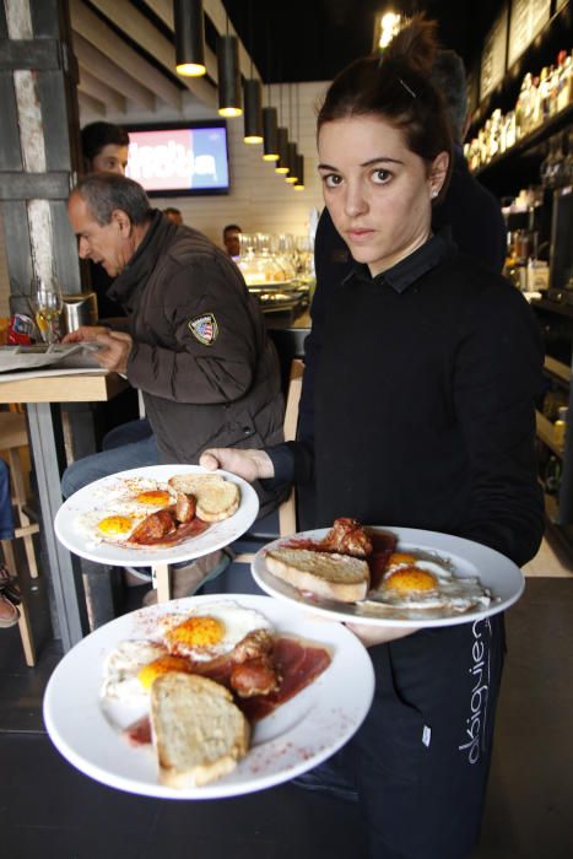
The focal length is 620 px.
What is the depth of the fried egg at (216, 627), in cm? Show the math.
Edge pixels: (165, 646), (258, 611)
Physical size ≈ 15.2 cm
Size in pixels = √((258 - 165)² + (646 - 611)²) = 99 px
Depth = focal length × physical size / size in pixels = 620 × 15.2 / 99 = 95.2 cm
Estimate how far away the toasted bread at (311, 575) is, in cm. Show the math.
Edge pixels: (265, 566), (369, 583)
Physical size ≈ 16.4 cm
Size in pixels = √((369 - 265)² + (583 - 566)²) = 105 px
Depth = focal length × physical size / size in pixels = 620 × 16.4 / 105 = 96.8 cm
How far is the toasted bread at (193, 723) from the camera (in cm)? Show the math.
Edge pixels: (189, 673), (189, 788)
Physical size ≈ 13.8 cm
Size in pixels = 788 - 673 = 115 px
Depth = focal length × physical size / size in pixels = 620 × 13.8 / 115 = 74.4 cm
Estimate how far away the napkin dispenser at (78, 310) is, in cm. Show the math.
Edge pixels: (72, 295), (72, 332)
Physical size ≈ 16.8 cm
Size in pixels = 332 - 295 = 37 px
Depth = focal length × physical size / size in pixels = 620 × 16.8 / 37 = 281.5 cm
